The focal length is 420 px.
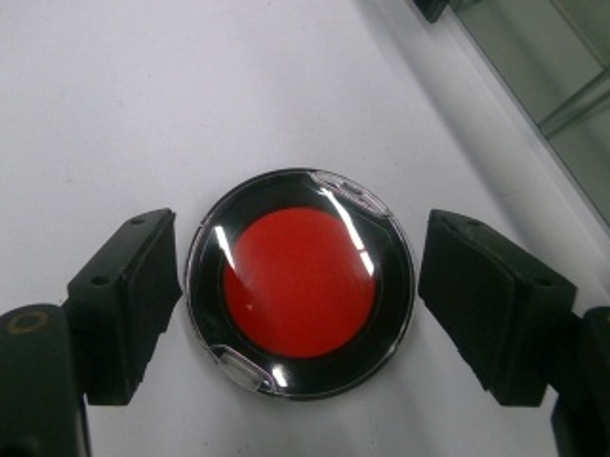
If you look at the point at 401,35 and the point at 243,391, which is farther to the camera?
the point at 401,35

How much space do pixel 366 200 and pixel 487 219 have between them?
0.04m

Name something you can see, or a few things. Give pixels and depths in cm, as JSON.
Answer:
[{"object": "round disc", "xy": [300, 282], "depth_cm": 11.1}]

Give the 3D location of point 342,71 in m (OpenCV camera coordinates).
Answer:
(0.011, -0.049, 0.132)

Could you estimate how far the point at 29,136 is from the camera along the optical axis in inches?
4.94

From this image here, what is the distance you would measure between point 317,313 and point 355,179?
0.135ft

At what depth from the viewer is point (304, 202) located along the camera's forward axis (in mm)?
115

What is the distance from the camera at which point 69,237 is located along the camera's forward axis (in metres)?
0.12

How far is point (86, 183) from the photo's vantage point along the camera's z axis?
12.3cm

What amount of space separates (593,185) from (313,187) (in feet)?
0.26

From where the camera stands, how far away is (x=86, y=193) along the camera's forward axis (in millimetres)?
122

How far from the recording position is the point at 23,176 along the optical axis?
12.3cm

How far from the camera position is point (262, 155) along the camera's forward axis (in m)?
0.13

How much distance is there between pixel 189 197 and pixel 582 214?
0.11 meters

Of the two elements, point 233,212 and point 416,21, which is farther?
point 416,21

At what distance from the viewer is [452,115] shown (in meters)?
0.13

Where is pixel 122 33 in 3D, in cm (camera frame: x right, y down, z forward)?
(-6.1, -6.6, 13.3)
